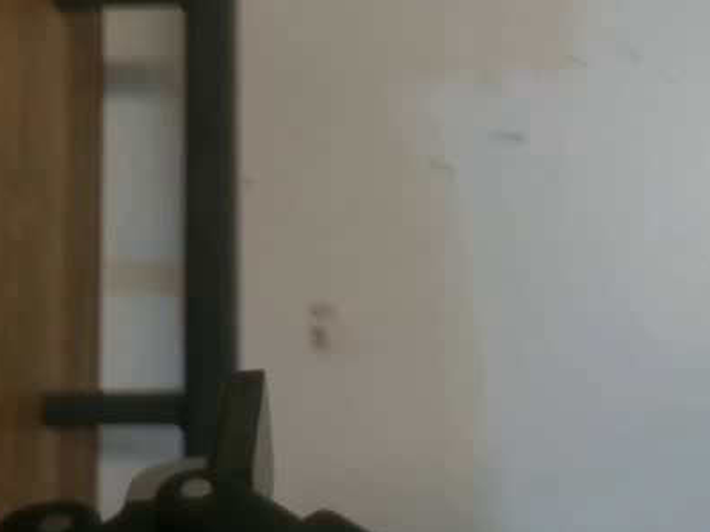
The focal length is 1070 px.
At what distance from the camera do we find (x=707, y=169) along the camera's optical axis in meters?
0.367

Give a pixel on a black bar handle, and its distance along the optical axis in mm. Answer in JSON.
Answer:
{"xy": [209, 141], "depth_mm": 315}

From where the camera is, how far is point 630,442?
0.361m

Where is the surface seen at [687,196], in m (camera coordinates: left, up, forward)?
(-0.111, 0.023, 0.366)

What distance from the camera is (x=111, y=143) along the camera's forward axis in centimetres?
37.9

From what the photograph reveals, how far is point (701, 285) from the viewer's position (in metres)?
0.364

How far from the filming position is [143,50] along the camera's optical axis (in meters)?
0.381

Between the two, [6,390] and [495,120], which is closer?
[6,390]

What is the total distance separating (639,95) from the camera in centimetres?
37.1

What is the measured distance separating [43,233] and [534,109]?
0.171 meters

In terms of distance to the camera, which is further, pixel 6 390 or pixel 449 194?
pixel 449 194

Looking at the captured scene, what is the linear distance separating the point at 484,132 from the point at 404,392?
93 mm

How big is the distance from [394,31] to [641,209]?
0.342ft

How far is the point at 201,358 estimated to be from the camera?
0.320 m

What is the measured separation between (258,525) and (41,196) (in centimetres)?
21.4

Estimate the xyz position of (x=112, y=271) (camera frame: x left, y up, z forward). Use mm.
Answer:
(85, -2, 375)

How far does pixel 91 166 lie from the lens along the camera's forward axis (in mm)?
362
